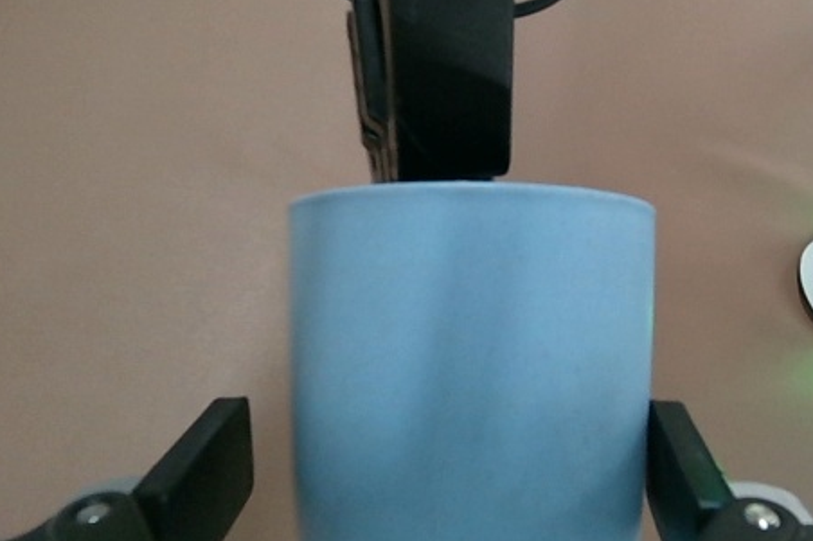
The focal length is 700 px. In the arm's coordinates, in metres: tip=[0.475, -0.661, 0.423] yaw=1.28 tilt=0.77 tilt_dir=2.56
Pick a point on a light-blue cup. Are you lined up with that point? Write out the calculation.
Light-blue cup: pixel (473, 315)
Going straight down, the gripper lands at: (445, 443)
Error right in the image ~ -0.007 m, ignoring height (the point only appears right of the landing spot because of the viewpoint)
Error up in the image ~ 0.006 m
Image right, in the arm's axes = (cos(yaw), sin(yaw)) = (cos(1.28), sin(1.28)) = (0.287, 0.958)
Image up, in the arm's axes = (-sin(yaw), cos(yaw)) = (-0.958, 0.287)
Move = error right * image right + error up * image up = -0.007 * (0.287, 0.958) + 0.006 * (-0.958, 0.287) = (-0.008, -0.005) m
Goal = tip + move = (0.475, -0.661) + (-0.008, -0.005) = (0.467, -0.666) m
Length of the move = sqrt((-0.008)**2 + (-0.005)**2) = 0.009 m
Lined up (within 0.02 m)? 0.009 < 0.02, so yes
